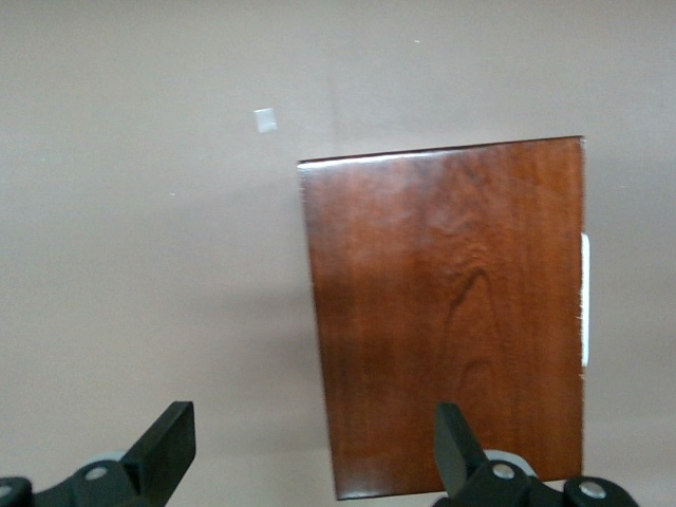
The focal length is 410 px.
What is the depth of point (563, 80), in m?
0.556
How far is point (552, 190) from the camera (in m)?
0.371
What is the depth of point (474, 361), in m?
0.395
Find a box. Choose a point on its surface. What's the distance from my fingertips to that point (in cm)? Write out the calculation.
Where the fingertips would meet: at (315, 412), depth ≈ 16.4 cm
Box: at (454, 306), depth ≈ 38.6 cm
Ahead = object depth - fingertip depth = 38.6 - 16.4 = 22.2 cm
Right of the fingertips ≈ 11.7 cm
Down from the fingertips ≈ -1.6 cm
Straight-line distance = sqrt(ahead^2 + right^2 + down^2) = sqrt(22.2^2 + 11.7^2 + (-1.6)^2) = 25.1 cm
